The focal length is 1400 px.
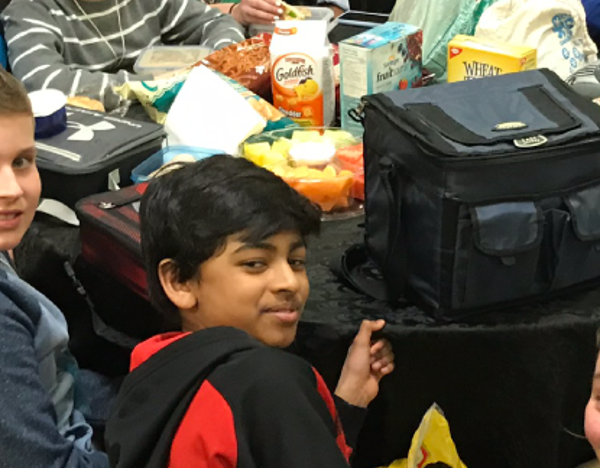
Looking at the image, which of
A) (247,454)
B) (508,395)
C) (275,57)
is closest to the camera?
(247,454)

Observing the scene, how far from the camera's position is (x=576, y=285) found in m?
2.06

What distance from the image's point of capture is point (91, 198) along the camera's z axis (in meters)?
2.18

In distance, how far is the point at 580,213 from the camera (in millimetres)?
1986

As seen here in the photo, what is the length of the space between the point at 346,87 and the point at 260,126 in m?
0.21

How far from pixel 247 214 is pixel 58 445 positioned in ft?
1.29

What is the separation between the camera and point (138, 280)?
2.10 metres

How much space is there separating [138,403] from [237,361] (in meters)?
0.16

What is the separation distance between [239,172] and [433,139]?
0.28 metres

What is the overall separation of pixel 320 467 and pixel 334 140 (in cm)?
75

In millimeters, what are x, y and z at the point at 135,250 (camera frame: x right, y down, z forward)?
(-242, 24, 2082)

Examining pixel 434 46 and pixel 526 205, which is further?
pixel 434 46

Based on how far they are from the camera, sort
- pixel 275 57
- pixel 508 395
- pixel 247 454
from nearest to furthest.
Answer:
pixel 247 454 < pixel 508 395 < pixel 275 57

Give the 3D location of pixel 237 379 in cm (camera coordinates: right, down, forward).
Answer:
(-8, 18, 174)

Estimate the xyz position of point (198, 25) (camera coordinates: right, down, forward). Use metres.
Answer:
(-0.20, -0.41, 2.77)

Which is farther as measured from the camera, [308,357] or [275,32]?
[275,32]

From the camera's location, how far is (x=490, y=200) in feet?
6.38

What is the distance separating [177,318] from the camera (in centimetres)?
197

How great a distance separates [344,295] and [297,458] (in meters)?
0.42

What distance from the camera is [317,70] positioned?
8.31 feet

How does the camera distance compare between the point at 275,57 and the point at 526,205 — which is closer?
the point at 526,205

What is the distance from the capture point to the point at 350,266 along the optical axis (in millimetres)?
2144

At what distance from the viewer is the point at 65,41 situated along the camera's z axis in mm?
2598
